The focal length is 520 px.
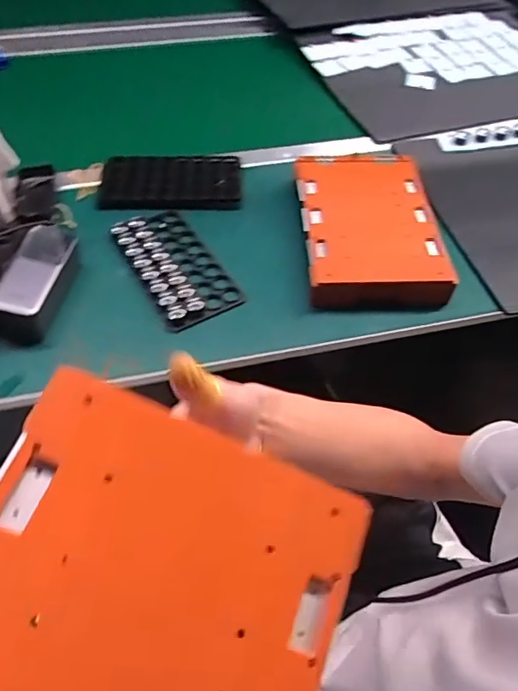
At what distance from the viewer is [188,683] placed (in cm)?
21.4

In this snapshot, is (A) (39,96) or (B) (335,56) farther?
(A) (39,96)

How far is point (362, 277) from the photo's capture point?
22.75 inches

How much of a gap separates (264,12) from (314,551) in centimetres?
112.0

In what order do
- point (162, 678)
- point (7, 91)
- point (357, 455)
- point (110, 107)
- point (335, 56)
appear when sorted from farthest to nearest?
point (110, 107), point (7, 91), point (335, 56), point (357, 455), point (162, 678)

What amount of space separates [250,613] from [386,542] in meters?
0.368

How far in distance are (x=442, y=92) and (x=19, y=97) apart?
2.750ft

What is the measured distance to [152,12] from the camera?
133.2cm

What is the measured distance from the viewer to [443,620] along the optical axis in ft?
1.215

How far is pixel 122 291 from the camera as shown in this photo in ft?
1.984

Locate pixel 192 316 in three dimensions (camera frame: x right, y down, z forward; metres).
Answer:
(-0.075, -0.032, 0.584)

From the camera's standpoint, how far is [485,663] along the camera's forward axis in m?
0.281

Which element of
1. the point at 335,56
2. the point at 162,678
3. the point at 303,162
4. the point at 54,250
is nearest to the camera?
the point at 162,678

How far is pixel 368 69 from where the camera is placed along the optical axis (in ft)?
2.907

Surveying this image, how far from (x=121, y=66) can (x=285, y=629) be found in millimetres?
1088

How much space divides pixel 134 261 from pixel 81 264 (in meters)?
0.071

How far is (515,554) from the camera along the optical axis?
0.350 meters

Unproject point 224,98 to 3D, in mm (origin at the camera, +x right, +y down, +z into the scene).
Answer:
(-77, -550, 1150)

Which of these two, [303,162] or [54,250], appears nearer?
[54,250]

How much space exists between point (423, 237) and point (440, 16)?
22.31 inches

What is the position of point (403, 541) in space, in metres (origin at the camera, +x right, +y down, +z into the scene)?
(0.159, 0.216, 0.567)

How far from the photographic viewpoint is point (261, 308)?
606mm

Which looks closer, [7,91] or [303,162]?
[303,162]
